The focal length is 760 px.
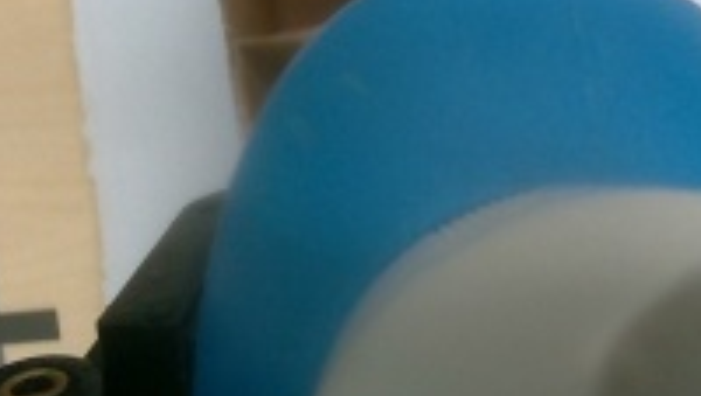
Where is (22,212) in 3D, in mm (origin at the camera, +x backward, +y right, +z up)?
(-512, -215, -9)

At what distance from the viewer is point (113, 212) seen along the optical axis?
502 mm

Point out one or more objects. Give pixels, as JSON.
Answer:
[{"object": "bottle", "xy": [492, 152]}]

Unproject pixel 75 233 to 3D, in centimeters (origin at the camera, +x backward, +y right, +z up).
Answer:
(-50.9, -17.9, -2.3)

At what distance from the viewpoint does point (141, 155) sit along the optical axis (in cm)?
49.6

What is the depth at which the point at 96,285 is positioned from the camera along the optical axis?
51.1 cm

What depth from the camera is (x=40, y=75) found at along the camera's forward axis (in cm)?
50.2

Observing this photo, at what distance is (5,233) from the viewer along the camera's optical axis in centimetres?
51.5

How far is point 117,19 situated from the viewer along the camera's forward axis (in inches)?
19.29

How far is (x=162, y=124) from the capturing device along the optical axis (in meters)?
0.49

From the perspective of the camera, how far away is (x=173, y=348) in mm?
82
